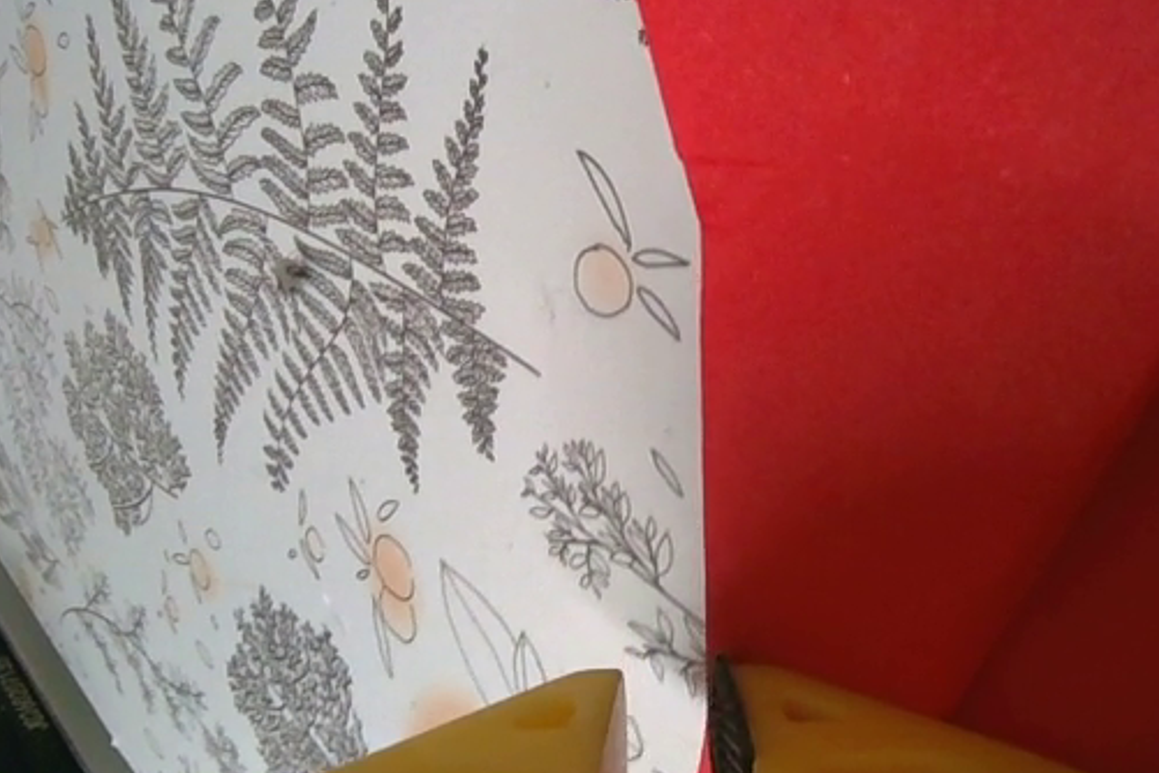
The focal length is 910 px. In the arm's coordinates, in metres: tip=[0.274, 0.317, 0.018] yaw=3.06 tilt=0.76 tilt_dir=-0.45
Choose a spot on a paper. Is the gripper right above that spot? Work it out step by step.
Paper: pixel (313, 241)
Where the gripper would land: (713, 683)
Offset right in the image ≈ -0.074 m
Offset up in the image ≈ 0.046 m
Image right, in the arm's axes = (cos(yaw), sin(yaw)) = (cos(3.06), sin(3.06)) = (-0.997, 0.082)
Image up, in the arm's axes = (-sin(yaw), cos(yaw)) = (-0.082, -0.997)
Move = offset right · image right + offset up · image up = -0.074 · (-0.997, 0.082) + 0.046 · (-0.082, -0.997) = (0.070, -0.052) m
Target = tip + move = (0.274, 0.317) + (0.070, -0.052) = (0.344, 0.265) m
Distance to move = √(0.070² + (-0.052)²) = 0.087 m
Lined up (within 0.02 m)? 0.087 ≥ 0.02, so no
